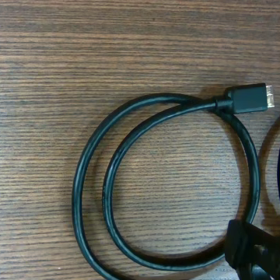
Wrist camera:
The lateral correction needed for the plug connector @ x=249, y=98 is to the right.
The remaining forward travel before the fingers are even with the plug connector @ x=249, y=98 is 64 mm.
